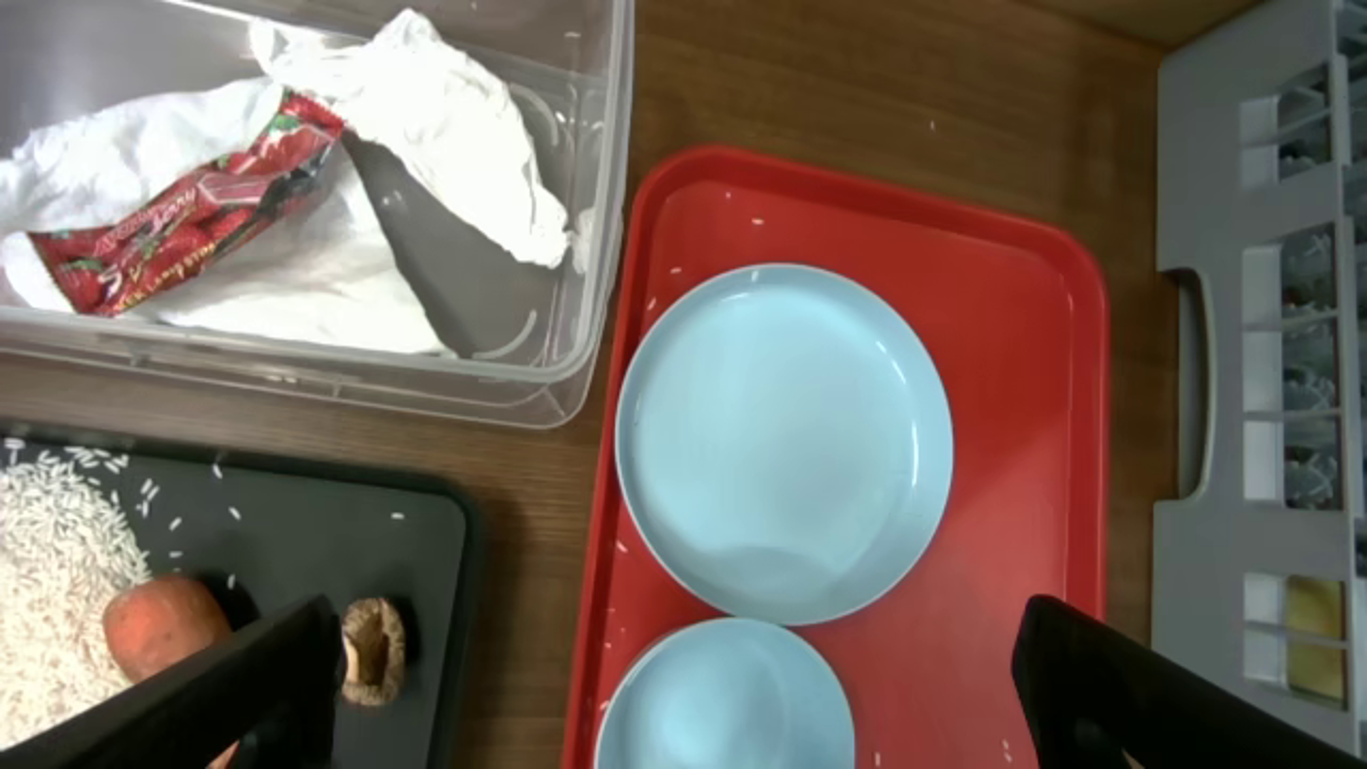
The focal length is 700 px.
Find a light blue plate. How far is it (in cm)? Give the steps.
Pixel: (784, 436)
Edges: (783, 265), (783, 622)
Apparent size = 622 - 265 = 357 px
True size ≈ 18.4 cm
Distance = focal length · true size / apparent size = 700 · 18.4 / 357 = 36.1 cm
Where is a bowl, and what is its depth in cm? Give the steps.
Pixel: (729, 701)
Edges: (616, 693), (842, 693)
Apparent size = 842 - 616 = 226 px
True size ≈ 10.7 cm
Distance = focal length · true size / apparent size = 700 · 10.7 / 226 = 33.1 cm
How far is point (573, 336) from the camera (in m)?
0.341
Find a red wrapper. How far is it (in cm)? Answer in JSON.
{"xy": [116, 263], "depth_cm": 27.6}
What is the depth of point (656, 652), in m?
0.329
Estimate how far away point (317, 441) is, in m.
0.321
